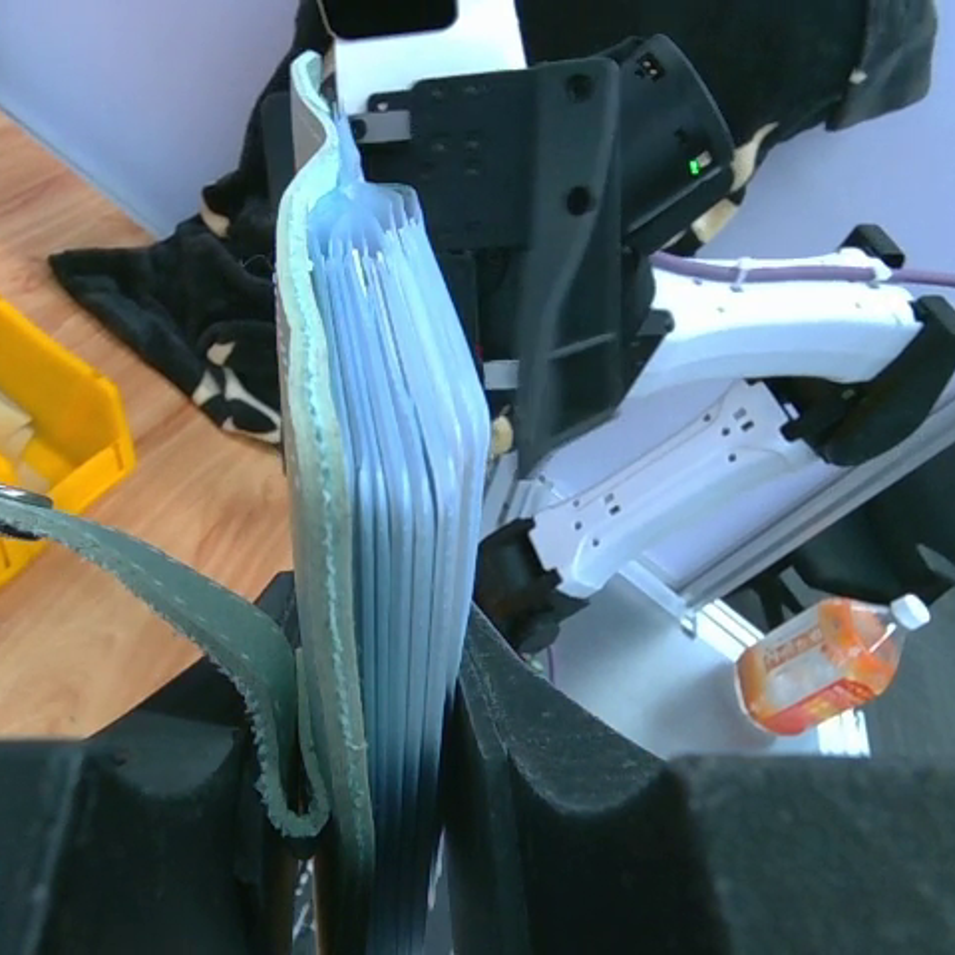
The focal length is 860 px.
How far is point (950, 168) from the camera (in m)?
0.70
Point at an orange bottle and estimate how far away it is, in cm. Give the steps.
Pixel: (814, 671)
Opposite edges: (743, 702), (928, 609)
Size in pixels = √((928 − 743)² + (702 − 609)²) = 207 px
Actual size ≈ 20.5 cm
Distance from the camera = focal length × actual size ÷ size in pixels = 860 × 20.5 ÷ 207 = 85.2 cm
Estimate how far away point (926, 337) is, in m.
0.47
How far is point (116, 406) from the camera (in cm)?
61.1
